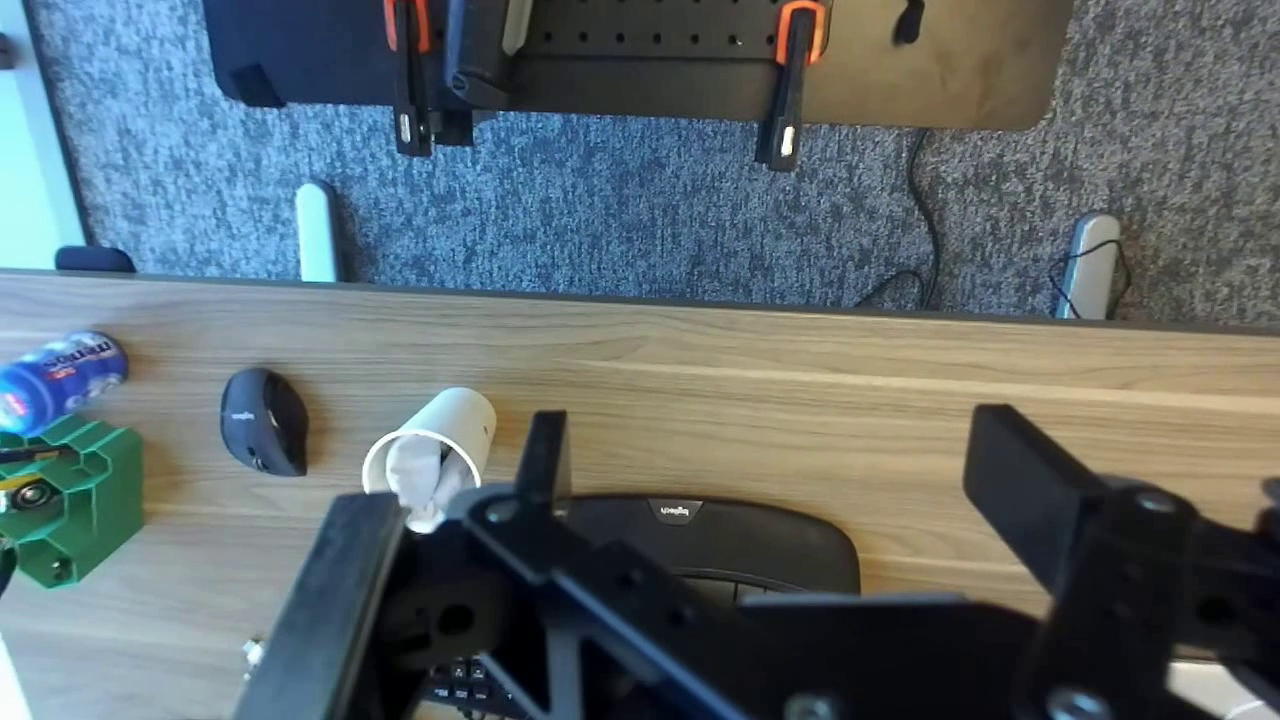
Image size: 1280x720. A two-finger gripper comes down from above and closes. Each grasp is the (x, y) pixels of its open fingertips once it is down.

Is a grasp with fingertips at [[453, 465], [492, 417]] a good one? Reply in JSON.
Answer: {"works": true}

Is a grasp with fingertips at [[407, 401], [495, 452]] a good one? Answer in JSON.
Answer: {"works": true}

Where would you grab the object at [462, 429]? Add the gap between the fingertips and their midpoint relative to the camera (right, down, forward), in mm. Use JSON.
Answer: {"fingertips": [[405, 401], [491, 462]], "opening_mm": 80, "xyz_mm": [-144, 55, 558]}

